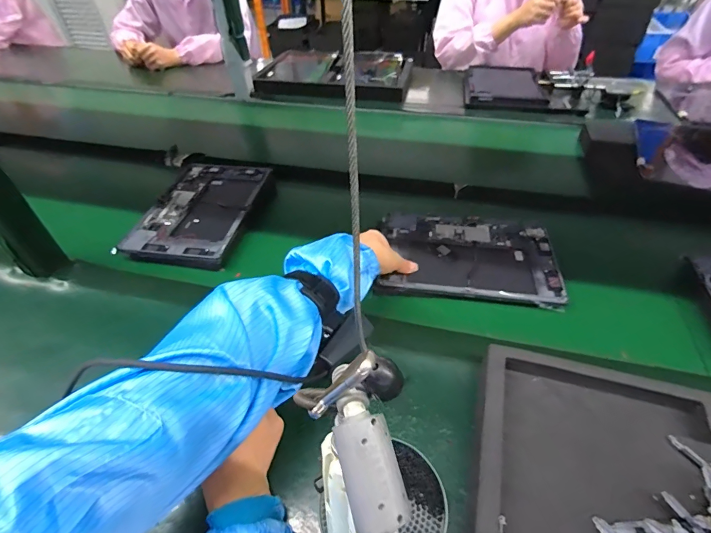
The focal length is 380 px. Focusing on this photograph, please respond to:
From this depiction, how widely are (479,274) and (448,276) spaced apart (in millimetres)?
45

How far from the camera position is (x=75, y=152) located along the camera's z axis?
85.3 centimetres

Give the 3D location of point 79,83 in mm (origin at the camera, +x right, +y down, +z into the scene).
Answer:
(-828, -550, 1145)

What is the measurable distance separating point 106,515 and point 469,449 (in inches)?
12.38

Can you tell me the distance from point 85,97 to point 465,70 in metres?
1.146

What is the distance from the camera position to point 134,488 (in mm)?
220

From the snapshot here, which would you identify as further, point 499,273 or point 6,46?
point 6,46

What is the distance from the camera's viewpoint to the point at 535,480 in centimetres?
35.4

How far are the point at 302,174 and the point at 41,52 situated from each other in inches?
54.75

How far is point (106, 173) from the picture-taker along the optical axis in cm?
83.6

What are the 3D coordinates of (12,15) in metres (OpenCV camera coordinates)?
(-1.255, -0.919, 1.399)

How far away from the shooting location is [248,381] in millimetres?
289

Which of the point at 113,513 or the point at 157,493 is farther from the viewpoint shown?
the point at 157,493

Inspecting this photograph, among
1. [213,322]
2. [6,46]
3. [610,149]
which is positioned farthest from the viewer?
[6,46]

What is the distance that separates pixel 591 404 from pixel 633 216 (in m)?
0.474

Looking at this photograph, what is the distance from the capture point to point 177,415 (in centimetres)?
24.2

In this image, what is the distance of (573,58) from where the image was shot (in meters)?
1.203

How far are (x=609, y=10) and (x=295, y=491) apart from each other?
111.28 inches

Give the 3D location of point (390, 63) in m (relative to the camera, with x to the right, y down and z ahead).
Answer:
(0.103, -0.602, 1.132)

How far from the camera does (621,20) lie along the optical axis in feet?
7.019

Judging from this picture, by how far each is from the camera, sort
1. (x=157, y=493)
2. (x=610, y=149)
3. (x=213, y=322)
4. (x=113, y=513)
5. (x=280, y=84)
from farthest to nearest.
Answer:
(x=280, y=84), (x=610, y=149), (x=213, y=322), (x=157, y=493), (x=113, y=513)

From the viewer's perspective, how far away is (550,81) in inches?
39.97

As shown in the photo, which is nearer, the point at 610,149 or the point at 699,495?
the point at 699,495
